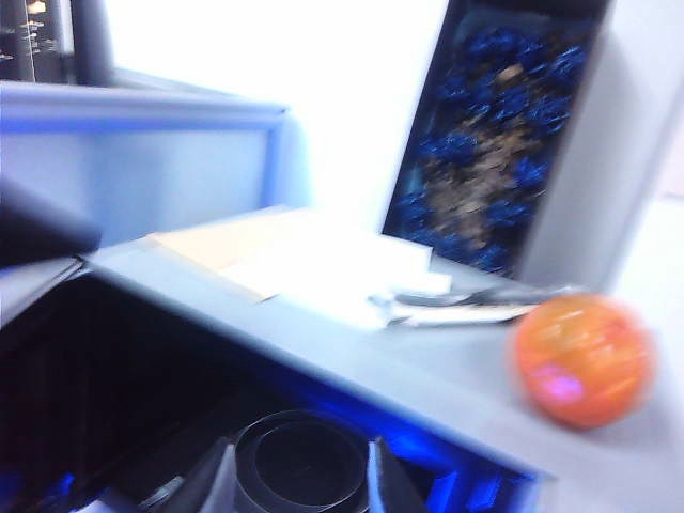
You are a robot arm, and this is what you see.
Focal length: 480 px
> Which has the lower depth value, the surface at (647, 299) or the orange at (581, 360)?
The orange at (581, 360)
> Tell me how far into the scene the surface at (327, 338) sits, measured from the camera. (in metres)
0.334 metres
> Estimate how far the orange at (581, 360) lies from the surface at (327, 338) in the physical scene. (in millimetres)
157 millimetres
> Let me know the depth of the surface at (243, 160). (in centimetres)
87.1 centimetres
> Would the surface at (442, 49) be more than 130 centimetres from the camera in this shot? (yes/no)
No
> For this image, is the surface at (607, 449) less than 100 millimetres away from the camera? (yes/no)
No
